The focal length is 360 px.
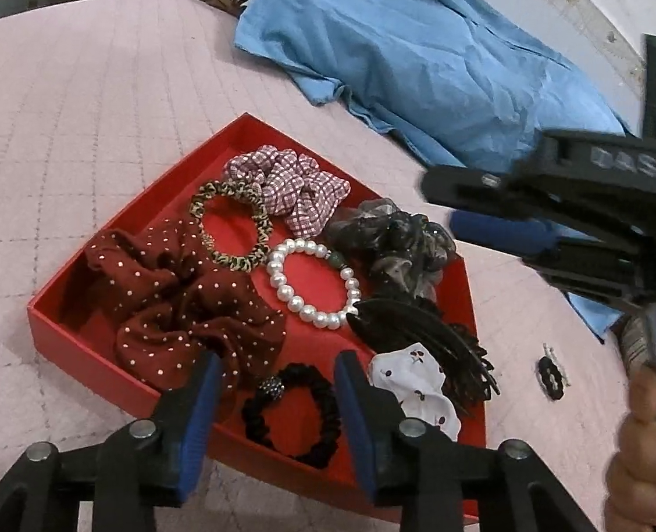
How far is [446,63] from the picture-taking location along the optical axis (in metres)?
0.510

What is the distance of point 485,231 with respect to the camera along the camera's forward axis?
16.4 centimetres

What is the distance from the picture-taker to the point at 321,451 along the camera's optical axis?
0.497 ft

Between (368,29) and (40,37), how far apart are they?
47.8 cm

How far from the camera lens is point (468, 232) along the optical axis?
170 millimetres

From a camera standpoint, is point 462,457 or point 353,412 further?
point 353,412

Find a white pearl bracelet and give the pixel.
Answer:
[311, 285]

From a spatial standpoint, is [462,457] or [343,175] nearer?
[462,457]

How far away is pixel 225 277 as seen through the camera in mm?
154

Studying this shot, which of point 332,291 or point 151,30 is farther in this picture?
point 151,30

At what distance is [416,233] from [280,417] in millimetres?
159

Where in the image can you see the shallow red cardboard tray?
(90, 349)

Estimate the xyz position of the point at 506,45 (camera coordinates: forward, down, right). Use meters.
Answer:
(0.608, -0.477, 0.412)

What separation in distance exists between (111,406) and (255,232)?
0.473 feet

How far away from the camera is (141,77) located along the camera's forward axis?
29.2 cm

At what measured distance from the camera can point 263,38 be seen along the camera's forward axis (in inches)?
18.65

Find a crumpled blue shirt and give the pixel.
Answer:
[427, 53]

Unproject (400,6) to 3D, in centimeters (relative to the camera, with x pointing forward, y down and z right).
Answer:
(55.7, -50.4, 16.2)

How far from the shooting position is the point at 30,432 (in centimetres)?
9.1

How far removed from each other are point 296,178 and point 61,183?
157 millimetres
